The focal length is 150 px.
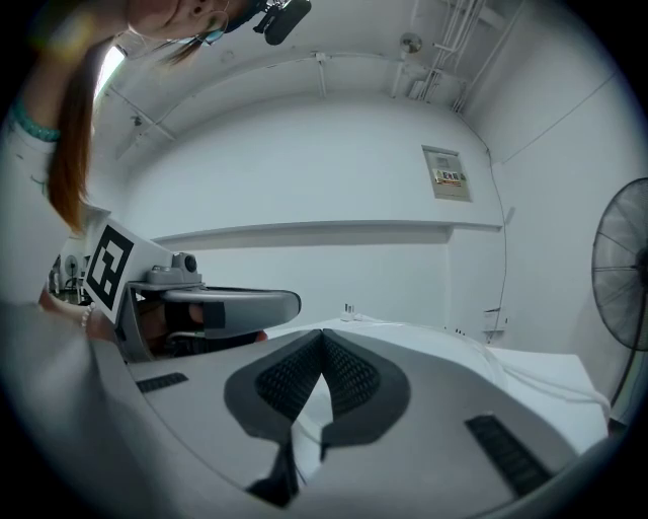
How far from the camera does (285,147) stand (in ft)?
3.887

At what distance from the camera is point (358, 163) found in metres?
1.120

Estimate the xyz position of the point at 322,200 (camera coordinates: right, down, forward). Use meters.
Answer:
(-0.012, -0.410, 1.115)

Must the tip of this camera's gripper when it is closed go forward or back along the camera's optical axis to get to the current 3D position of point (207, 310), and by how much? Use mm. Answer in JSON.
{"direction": "back", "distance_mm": 22}

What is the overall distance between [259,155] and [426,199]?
1.497 m

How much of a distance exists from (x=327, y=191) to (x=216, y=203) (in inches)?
40.29

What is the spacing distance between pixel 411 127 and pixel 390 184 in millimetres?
782

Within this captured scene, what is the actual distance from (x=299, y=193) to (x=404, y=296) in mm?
1181

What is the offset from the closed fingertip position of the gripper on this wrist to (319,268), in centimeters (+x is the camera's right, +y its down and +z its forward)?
(-3.0, 5.5, 110.2)

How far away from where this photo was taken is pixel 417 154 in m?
1.090

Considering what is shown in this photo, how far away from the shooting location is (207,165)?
1252 mm

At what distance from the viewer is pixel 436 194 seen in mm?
1067

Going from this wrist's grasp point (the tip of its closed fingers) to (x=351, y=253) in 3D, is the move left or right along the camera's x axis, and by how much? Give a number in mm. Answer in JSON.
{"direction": "right", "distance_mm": 227}

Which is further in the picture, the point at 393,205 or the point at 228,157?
the point at 228,157

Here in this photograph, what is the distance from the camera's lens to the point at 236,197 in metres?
1.182

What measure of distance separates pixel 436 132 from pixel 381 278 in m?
1.602

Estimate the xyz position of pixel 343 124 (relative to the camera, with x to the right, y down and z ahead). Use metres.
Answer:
(0.183, -1.217, 1.165)

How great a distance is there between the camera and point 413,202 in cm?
106.0

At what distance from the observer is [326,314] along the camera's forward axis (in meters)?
1.172

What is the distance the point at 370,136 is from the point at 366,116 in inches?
11.65

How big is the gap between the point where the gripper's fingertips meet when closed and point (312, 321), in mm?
1179

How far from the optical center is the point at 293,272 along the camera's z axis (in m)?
1.222

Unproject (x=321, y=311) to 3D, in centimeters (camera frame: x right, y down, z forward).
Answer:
(-2.1, 45.7, 117.8)

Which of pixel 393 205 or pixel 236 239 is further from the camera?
pixel 236 239
